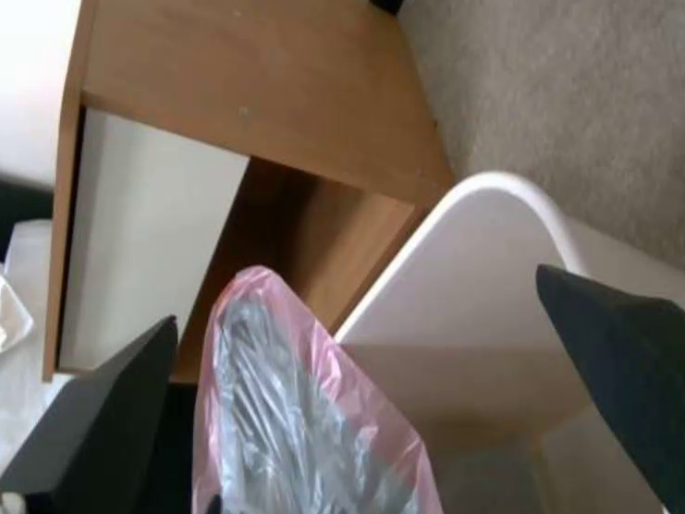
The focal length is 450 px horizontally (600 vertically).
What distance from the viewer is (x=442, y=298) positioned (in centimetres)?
25.7

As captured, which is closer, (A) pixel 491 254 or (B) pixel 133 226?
(A) pixel 491 254

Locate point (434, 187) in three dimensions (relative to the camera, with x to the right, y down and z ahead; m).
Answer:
(0.112, -0.065, 0.555)

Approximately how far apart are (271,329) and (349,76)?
37.0cm

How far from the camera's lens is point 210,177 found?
1.437ft

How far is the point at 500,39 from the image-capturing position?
545 mm

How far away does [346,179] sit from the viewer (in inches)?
18.99

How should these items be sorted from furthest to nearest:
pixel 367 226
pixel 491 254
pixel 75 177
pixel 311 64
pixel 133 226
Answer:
pixel 367 226 > pixel 311 64 > pixel 133 226 > pixel 75 177 > pixel 491 254

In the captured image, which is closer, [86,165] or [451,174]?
[86,165]

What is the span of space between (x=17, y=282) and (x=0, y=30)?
0.289 m

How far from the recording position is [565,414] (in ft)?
1.369

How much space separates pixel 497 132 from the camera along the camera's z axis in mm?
538

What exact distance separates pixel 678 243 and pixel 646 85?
4.37 inches

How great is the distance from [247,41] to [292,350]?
0.329 meters

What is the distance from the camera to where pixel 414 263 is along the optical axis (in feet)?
0.757

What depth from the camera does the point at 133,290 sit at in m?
0.519

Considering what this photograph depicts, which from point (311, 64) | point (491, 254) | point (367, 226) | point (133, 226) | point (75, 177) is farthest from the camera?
point (367, 226)

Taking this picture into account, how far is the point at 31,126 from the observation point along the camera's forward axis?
2.383ft

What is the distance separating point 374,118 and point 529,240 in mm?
358

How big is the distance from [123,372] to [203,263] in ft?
1.434

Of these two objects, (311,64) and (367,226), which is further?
(367,226)

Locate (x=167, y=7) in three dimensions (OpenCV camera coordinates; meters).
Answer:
(-0.181, -0.194, 0.449)

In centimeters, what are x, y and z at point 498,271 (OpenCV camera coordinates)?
(8.4, 0.6, 24.5)
